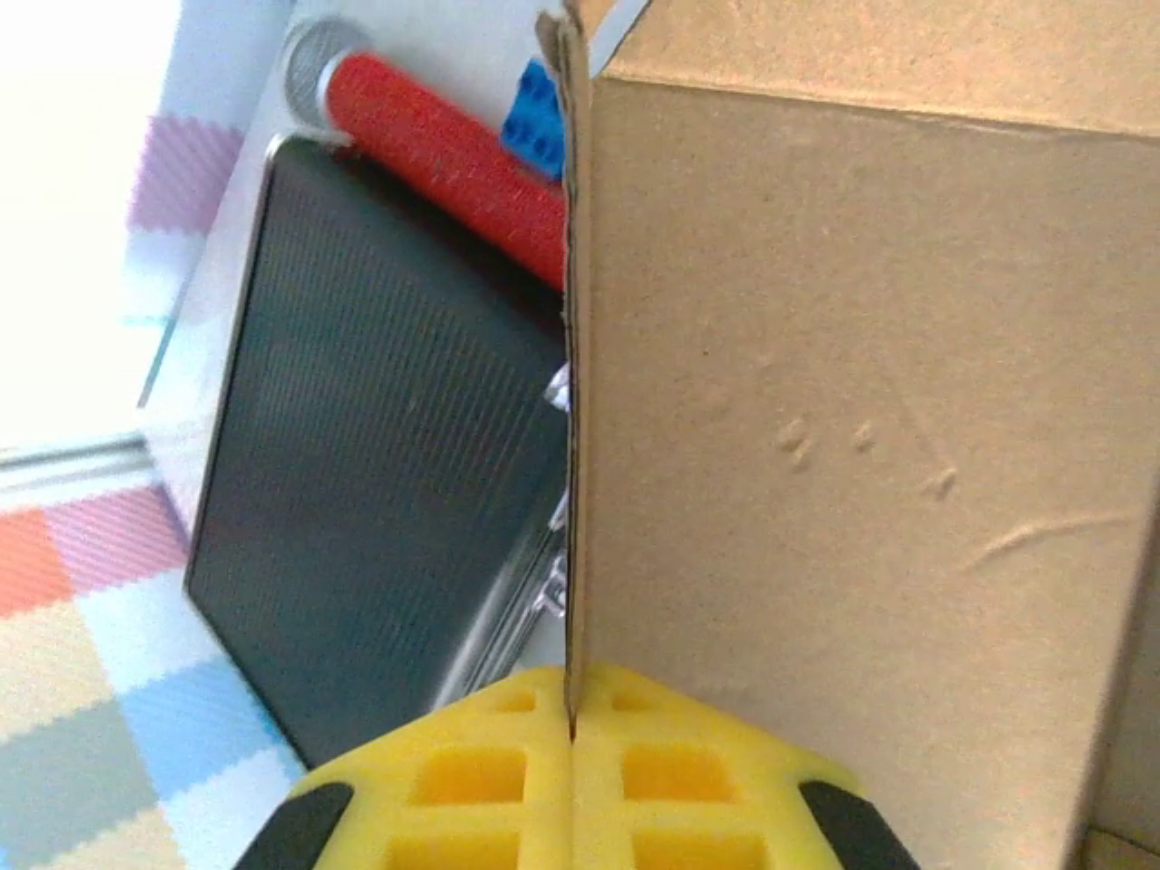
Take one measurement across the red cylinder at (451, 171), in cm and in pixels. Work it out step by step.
True size ≈ 3.6 cm
Edges: (431, 200), (485, 125)
Size in the image = sqrt((485 - 431)^2 + (200 - 125)^2) = 92 px
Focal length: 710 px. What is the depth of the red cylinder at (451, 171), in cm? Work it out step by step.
Depth = focal length * true size / size in the image = 710 * 3.6 / 92 = 27.8 cm
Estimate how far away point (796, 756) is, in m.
0.07
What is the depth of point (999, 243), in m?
0.12
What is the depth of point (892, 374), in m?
0.12
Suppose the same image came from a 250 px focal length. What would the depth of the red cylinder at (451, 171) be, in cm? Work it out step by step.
Depth = focal length * true size / size in the image = 250 * 3.6 / 92 = 9.8 cm
